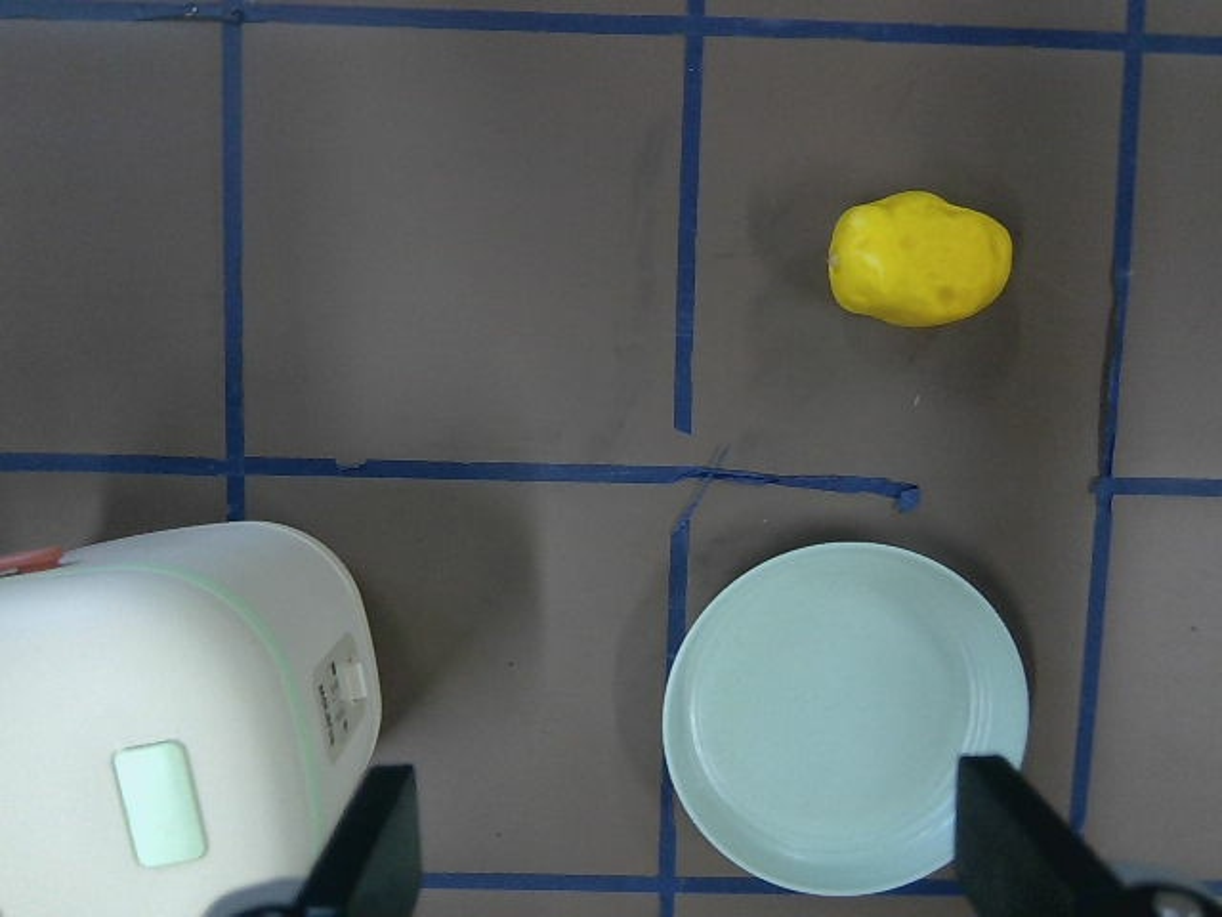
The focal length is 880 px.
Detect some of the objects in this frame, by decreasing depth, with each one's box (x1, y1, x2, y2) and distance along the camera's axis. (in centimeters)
white plate: [663, 543, 1029, 894]; 50.0 cm
yellow object: [829, 191, 1012, 327]; 42.7 cm
white toaster: [0, 522, 382, 917]; 31.3 cm

